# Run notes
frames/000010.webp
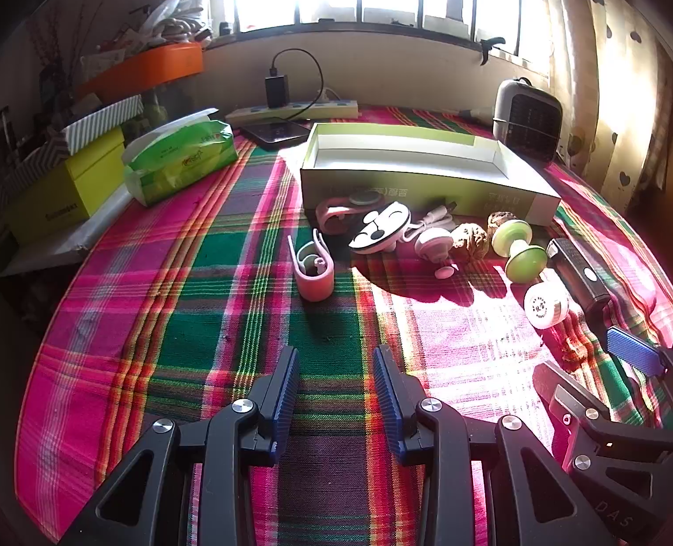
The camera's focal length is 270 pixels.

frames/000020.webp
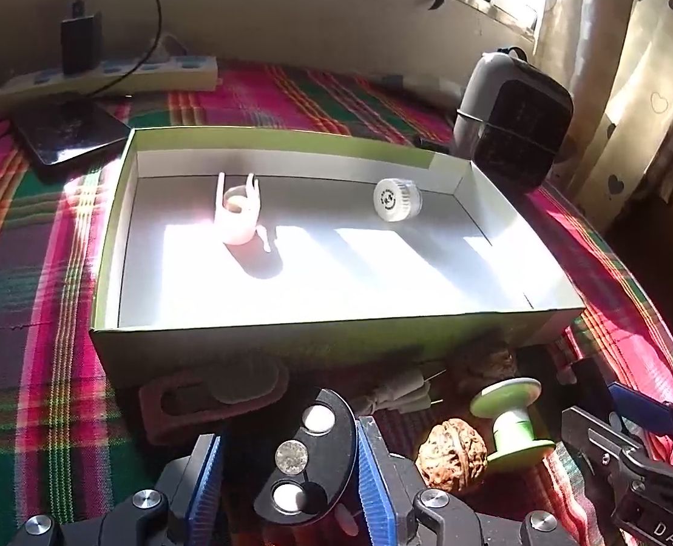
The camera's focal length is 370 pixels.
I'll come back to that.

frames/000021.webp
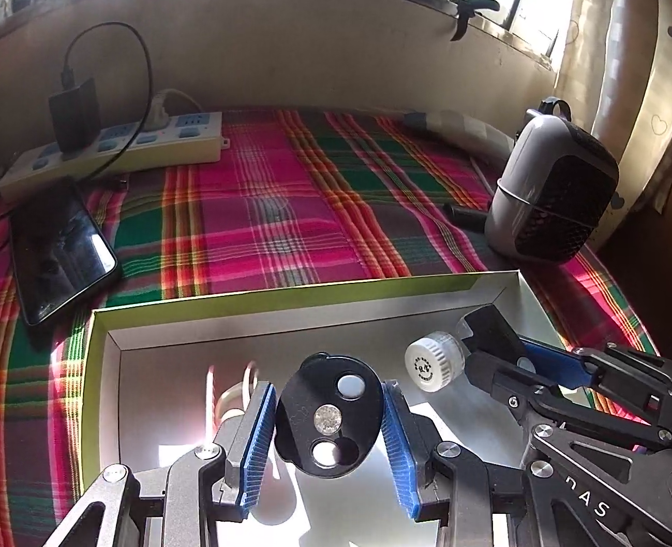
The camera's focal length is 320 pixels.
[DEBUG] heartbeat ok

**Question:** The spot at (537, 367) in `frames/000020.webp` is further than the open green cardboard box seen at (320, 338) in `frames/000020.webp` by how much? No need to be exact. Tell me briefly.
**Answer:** Close to 7 cm.

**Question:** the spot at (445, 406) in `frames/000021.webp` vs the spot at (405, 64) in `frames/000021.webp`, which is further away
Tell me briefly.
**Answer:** The farther one is the spot at (405, 64) in `frames/000021.webp`.

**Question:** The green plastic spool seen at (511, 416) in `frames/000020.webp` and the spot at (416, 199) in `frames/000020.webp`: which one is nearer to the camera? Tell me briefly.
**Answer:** The green plastic spool seen at (511, 416) in `frames/000020.webp` is the nearer one.

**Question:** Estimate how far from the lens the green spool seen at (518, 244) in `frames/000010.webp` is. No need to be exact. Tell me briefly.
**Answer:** Roughly 15 cm from the viewpoint.

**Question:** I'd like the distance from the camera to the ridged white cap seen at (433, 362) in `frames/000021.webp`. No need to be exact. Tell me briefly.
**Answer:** The ridged white cap seen at (433, 362) in `frames/000021.webp` sits about 14 cm away.

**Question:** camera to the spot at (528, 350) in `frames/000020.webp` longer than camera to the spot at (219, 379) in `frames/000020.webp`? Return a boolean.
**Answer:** true

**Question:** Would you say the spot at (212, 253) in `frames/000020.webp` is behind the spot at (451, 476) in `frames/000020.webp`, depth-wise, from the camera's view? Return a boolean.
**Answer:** true

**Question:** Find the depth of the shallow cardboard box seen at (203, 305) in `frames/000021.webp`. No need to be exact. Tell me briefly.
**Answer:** Approximately 13 cm.

